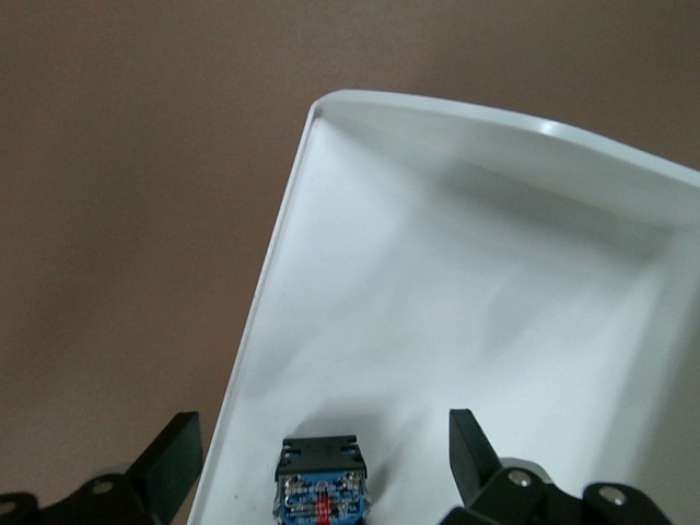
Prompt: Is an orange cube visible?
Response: No

Prompt: distance between the surface at (388, 466) and the surface at (520, 206) (centimetres)?
Response: 13.2

Prompt: Guess how far the scale at (333, 365) is from the lens. (in centimetres)
Response: No scale in view

Prompt: Which one is less deep in the scene, the surface at (392, 84) or the surface at (502, 329)?
Response: surface at (502, 329)

Prompt: what depth is the tray floor at (459, 295) at
(in centimetres)
Response: 19.0

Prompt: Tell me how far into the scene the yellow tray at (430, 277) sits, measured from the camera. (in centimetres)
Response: Not in frame

